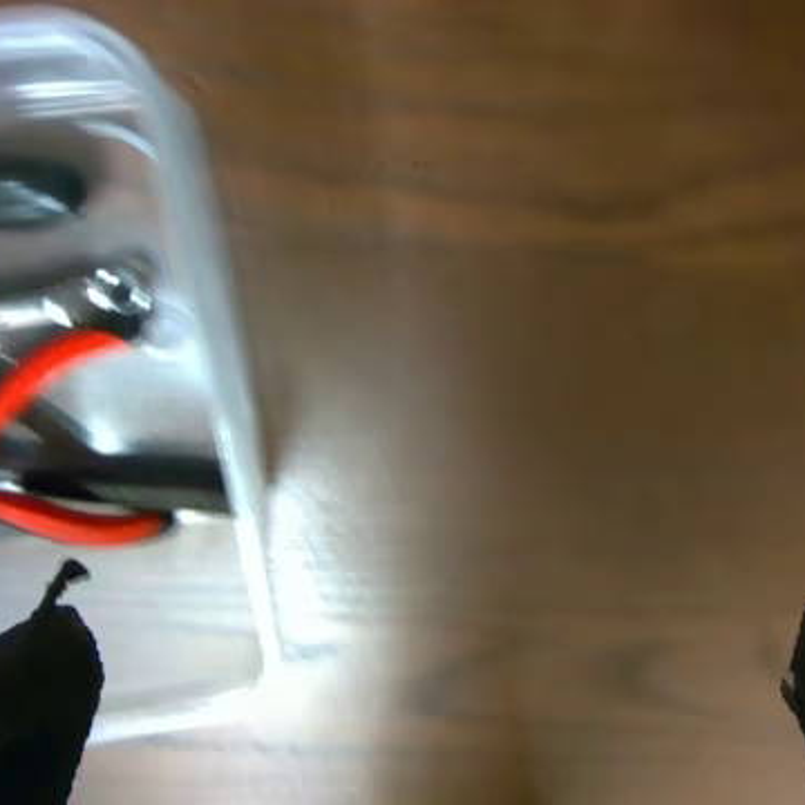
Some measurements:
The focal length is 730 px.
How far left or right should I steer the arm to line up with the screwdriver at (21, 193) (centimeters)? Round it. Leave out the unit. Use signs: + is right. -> -13
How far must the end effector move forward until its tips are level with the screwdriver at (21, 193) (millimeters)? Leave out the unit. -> 162
